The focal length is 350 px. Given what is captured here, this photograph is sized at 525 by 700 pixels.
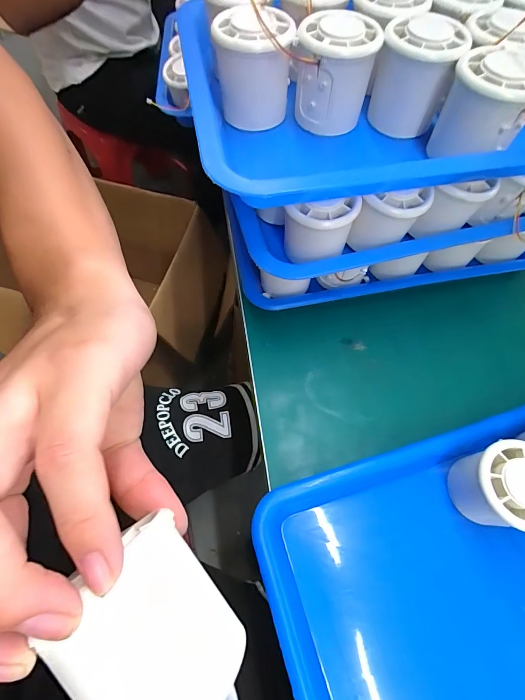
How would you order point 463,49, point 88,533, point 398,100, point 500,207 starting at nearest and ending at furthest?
1. point 88,533
2. point 463,49
3. point 398,100
4. point 500,207

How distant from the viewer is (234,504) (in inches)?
36.65

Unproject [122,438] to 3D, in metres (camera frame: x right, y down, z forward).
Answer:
(-0.068, 0.043, 0.168)

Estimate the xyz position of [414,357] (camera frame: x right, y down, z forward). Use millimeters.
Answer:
(152, 7, 346)

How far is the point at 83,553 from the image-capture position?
100 mm

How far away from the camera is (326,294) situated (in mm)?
330

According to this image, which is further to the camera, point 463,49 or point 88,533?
point 463,49

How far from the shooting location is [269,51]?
22.9cm

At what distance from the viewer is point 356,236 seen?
292mm

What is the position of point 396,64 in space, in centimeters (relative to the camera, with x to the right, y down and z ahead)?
(9.2, -19.5, 23.9)

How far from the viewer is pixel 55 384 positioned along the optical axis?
0.379 ft

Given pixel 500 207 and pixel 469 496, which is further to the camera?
pixel 500 207

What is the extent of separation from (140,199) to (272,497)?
2.651 feet

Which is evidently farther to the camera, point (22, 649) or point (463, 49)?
point (463, 49)

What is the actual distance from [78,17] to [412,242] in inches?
33.85

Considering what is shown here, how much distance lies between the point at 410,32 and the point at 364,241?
0.447 feet

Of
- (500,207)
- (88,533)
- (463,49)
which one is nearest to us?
(88,533)

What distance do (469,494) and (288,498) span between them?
0.132 meters

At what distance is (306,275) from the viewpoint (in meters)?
0.265

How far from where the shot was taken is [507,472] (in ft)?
0.762

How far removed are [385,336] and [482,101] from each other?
0.192m

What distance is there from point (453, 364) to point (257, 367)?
201 mm

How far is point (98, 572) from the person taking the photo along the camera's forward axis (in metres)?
0.100
